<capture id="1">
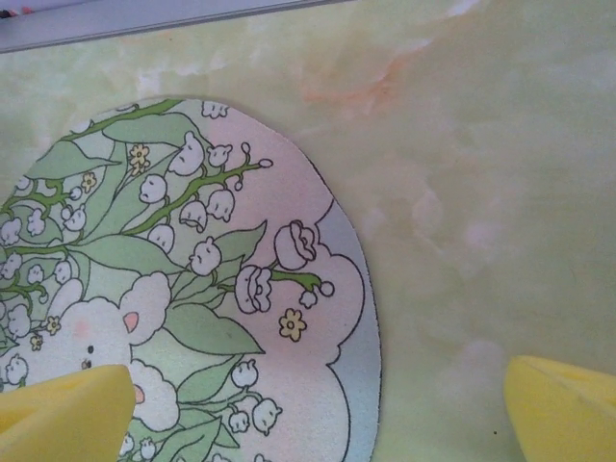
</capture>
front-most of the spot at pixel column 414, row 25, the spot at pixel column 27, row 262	spot at pixel column 414, row 25
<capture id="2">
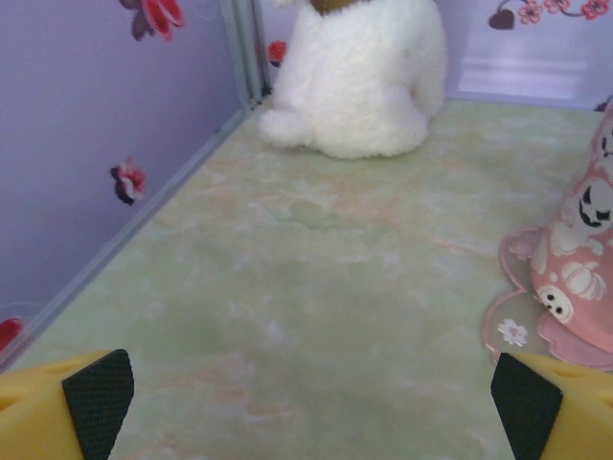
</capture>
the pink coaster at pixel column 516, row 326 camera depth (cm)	19.9
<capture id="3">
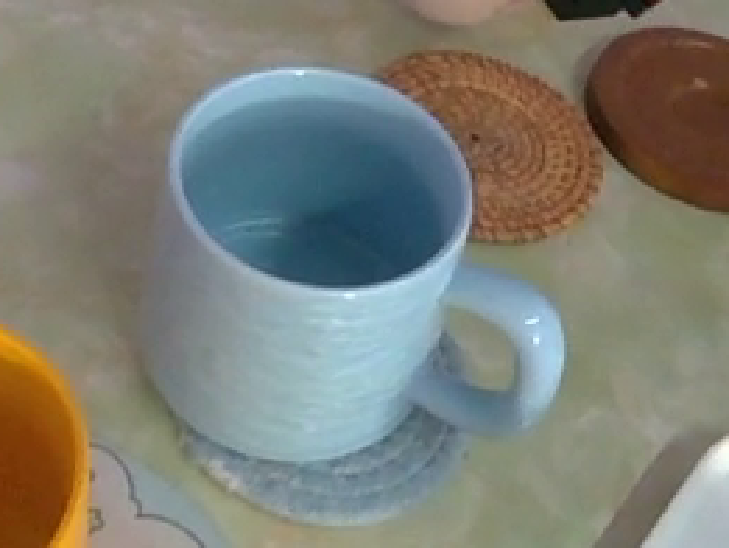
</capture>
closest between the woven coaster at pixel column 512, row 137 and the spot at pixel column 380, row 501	spot at pixel column 380, row 501
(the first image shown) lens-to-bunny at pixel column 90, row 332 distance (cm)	13.7
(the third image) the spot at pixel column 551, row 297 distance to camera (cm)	43.1
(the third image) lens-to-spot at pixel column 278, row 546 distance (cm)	34.6
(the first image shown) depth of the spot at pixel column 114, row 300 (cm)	13.6
